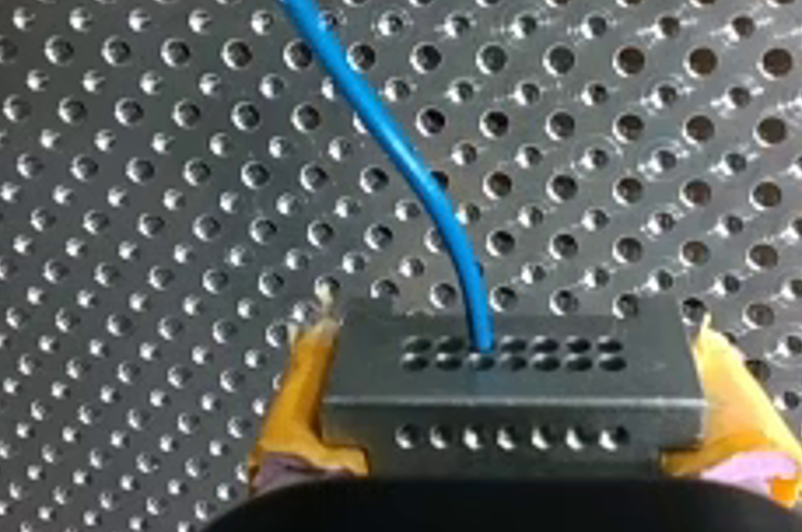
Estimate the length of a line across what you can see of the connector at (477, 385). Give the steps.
Physical span ~ 4.0 cm
Edge pixels: (323, 385), (698, 385)
Apparent span = 698 - 323 = 375 px
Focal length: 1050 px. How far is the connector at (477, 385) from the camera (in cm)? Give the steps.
Depth = focal length * physical span / apparent span = 1050 * 4.0 / 375 = 11.2 cm
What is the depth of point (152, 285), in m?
0.37
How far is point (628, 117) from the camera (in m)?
0.31
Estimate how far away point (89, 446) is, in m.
0.40
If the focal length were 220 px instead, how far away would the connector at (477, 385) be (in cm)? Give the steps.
Depth = focal length * physical span / apparent span = 220 * 4.0 / 375 = 2.3 cm
